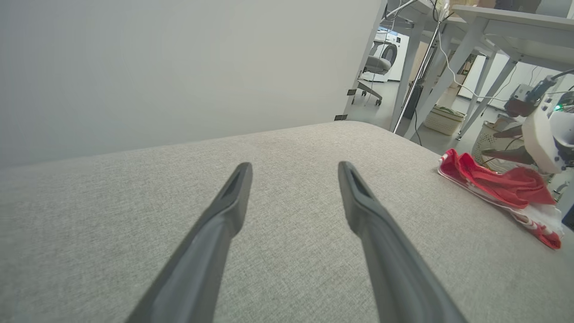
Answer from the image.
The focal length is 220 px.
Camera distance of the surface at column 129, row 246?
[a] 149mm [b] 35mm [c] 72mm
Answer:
a
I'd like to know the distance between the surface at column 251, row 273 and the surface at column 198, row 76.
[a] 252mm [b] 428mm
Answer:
b
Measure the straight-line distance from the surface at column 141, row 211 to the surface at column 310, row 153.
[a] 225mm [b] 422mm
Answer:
a
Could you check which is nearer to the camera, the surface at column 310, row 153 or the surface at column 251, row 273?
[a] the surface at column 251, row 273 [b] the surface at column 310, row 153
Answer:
a
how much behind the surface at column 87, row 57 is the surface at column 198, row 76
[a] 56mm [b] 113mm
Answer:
b
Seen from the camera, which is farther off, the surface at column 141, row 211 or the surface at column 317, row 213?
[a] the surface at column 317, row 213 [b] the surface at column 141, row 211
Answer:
a
